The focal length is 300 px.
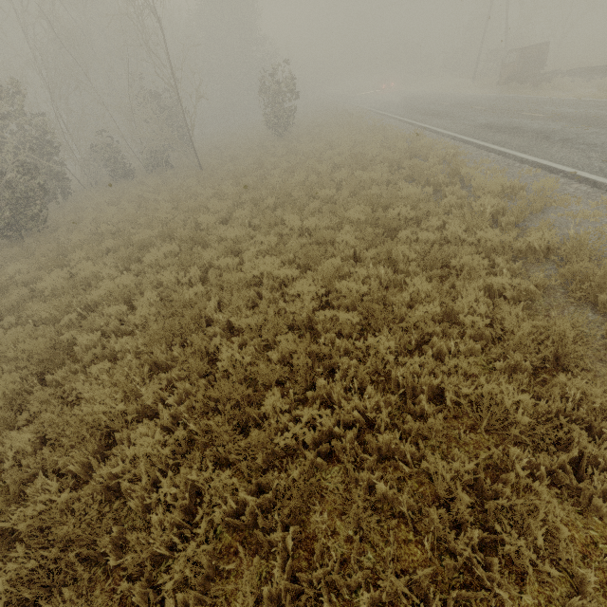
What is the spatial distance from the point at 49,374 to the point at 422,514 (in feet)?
21.9

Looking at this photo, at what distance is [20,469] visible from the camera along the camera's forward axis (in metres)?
4.22

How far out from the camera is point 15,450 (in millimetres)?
4164

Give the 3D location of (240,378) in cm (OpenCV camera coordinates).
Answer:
(-97, 116, 468)

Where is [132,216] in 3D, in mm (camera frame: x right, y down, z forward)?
(-7007, -3552, 12422)

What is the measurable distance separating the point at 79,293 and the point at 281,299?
5996 mm

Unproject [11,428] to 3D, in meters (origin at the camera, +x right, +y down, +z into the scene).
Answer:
(-4.72, 2.02, 4.91)

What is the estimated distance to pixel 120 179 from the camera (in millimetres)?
20875

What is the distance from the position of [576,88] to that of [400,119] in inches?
395

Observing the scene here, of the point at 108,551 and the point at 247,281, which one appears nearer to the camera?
the point at 108,551

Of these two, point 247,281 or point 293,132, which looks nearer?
point 247,281

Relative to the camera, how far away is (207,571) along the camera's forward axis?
2.86m

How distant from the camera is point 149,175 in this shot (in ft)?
65.0

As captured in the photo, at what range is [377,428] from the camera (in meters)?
3.87

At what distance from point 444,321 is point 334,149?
1382cm

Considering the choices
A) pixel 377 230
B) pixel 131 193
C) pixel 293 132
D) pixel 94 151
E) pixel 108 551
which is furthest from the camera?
pixel 293 132

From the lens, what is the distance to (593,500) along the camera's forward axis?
277cm

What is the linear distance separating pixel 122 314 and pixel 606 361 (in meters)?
8.59

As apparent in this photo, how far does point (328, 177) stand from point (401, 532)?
39.1 ft

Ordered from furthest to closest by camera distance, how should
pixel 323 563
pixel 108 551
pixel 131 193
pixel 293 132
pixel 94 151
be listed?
pixel 293 132 > pixel 94 151 > pixel 131 193 > pixel 108 551 > pixel 323 563

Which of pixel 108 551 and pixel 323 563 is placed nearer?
pixel 323 563
